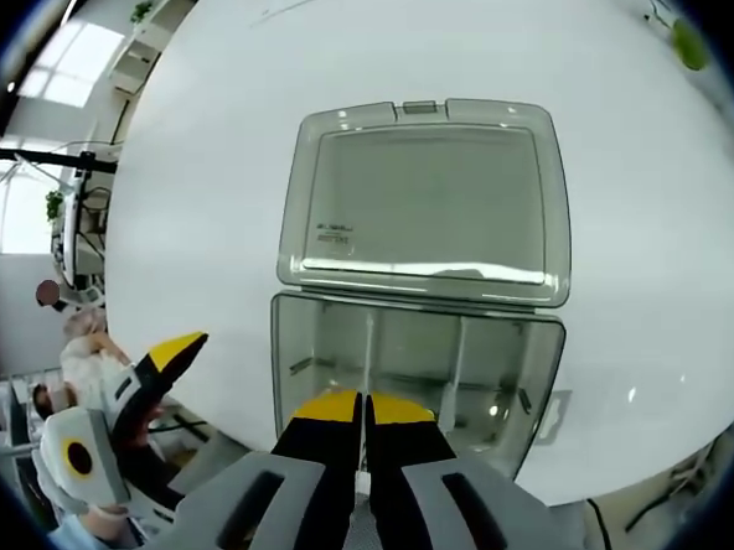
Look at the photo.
hey which is further back, the point at <505, 172> or the point at <501, 420> -> Of the point at <505, 172> and the point at <501, 420>, the one sitting further away is the point at <501, 420>.
Measure the point at <372, 249> to the point at <349, 356>, straight line. -> The point at <372, 249> and the point at <349, 356> are 3.2 inches apart.
Seen from the camera, which is farther off, the point at <372, 249> or the point at <349, 356>? -> Of the point at <372, 249> and the point at <349, 356>, the one farther from the camera is the point at <349, 356>.
How far off is the point at <501, 420> from the point at <232, 222>? -> A straight line from the point at <232, 222> to the point at <501, 420> would be 10.8 inches long.
Work out how far the point at <164, 135> is from the camera's viewpoint. -> The distance between the lens and the point at <164, 135> is 11.1 inches.
Between the point at <164, 135> and the point at <505, 172>, how far is it? -> The 3D distance between the point at <505, 172> and the point at <164, 135> comes to 18.2 inches.
